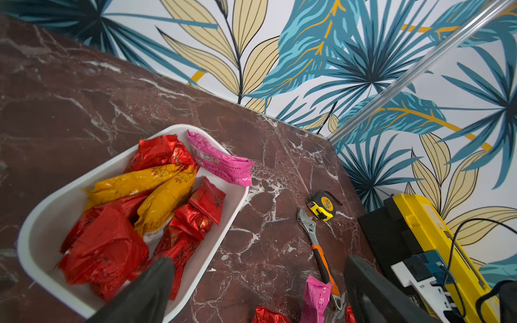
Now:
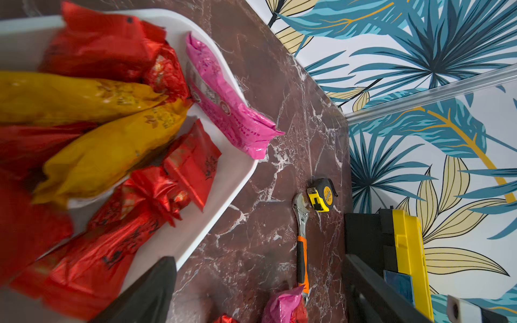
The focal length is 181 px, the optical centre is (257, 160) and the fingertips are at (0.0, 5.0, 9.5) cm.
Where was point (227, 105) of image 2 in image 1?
[216, 159]
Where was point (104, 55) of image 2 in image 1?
[153, 156]
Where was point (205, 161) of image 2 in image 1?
[214, 198]
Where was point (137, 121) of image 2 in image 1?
[171, 182]
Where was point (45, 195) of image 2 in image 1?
[138, 226]
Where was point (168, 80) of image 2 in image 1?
[181, 158]
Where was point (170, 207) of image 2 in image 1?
[199, 229]
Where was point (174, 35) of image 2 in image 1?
[181, 134]
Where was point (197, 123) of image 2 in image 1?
[204, 178]
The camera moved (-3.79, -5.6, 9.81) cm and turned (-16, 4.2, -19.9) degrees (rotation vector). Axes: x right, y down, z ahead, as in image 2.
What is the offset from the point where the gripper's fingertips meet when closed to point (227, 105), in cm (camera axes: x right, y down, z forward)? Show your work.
Match in image 1: (216, 159)
Lens distortion: small
Without the rotation = (216, 159) rotated by (16, -4.2, 19.9) degrees = (212, 90)
Shift in x = 212 − 227 = -15 px
Pixels from centre = 212 − 257 = -45 px
Depth = (focal length × move right − pixels from centre × move ahead) / shift = (181 × (-3.79) − (-45) × 9.81) / (-15) = (-685.99 − (-441.45)) / (-15) = -244.54 / (-15) = 16.3 cm
Right of the camera ≈ -2.8 cm
Down from the camera ≈ -4.6 cm
Offset = (right, down, depth) − fingertips = (-2.8, -4.6, 16.3) − (0.0, 5.0, 9.5) = (-2.8, -9.6, 6.8) cm
Between the fingers? no
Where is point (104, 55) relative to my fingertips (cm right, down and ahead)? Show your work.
Match in image 1: (153, 156)
Lens distortion: small
Without the rotation = (153, 156) rotated by (16, -4.2, 19.9) degrees = (144, 60)
Shift in x = 144 − 104 = 40 px
Pixels from centre = 144 − 257 = -113 px
Depth = (focal length × move right − pixels from centre × move ahead) / shift = (181 × (-3.79) − (-113) × 9.81) / 40 = (-685.99 − (-1108.53)) / 40 = 422.54 / 40 = 10.6 cm
Right of the camera ≈ -9.0 cm
Down from the camera ≈ -5.8 cm
Offset = (right, down, depth) − fingertips = (-9.0, -5.8, 10.6) − (0.0, 5.0, 9.5) = (-9.0, -10.8, 1.1) cm
Between the fingers? no
